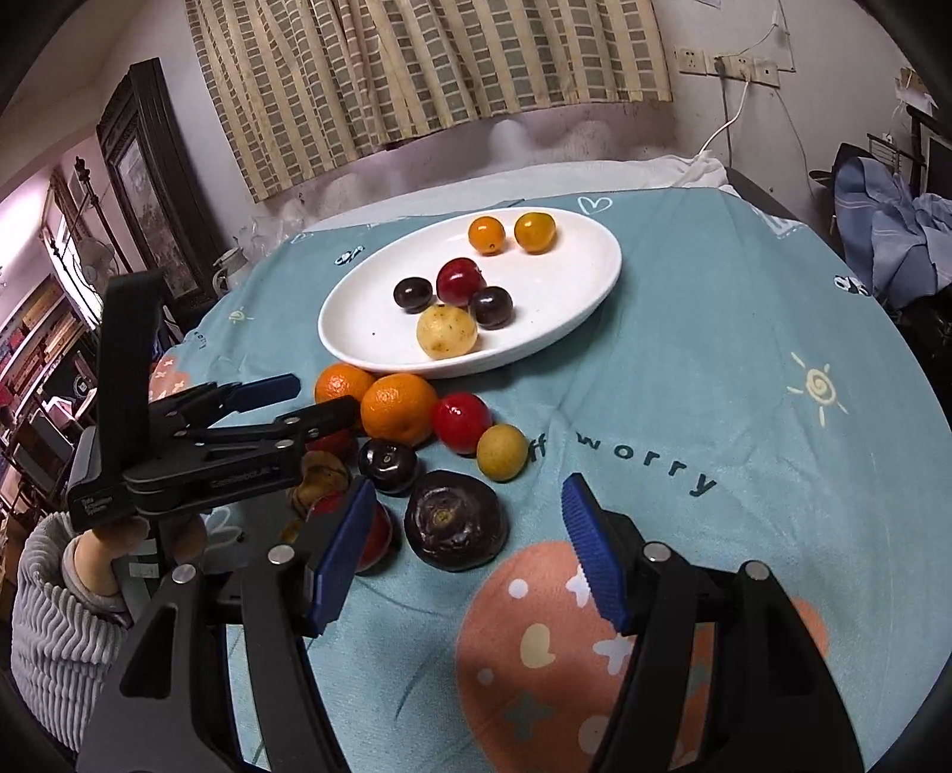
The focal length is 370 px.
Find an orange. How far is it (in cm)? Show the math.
Pixel: (398, 406)
Opposite edges: (363, 399), (431, 415)
Size in pixels = sqrt((431 - 363)^2 + (415 - 399)^2) = 70 px
True size: about 3.9 cm
Distance = focal length * true size / size in pixels = 370 * 3.9 / 70 = 20.6 cm
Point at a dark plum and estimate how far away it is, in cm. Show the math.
Pixel: (491, 304)
Opposite edges: (484, 287), (498, 327)
Size in pixels = sqrt((498 - 484)^2 + (327 - 287)^2) = 42 px
True size: about 3.0 cm
Distance = focal length * true size / size in pixels = 370 * 3.0 / 42 = 26.4 cm
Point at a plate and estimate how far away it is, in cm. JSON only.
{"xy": [557, 288], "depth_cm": 27.9}
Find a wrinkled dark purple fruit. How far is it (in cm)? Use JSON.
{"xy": [454, 521], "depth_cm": 14.6}
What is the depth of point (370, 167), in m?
1.051
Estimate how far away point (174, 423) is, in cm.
13.8
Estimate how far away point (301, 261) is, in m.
0.542
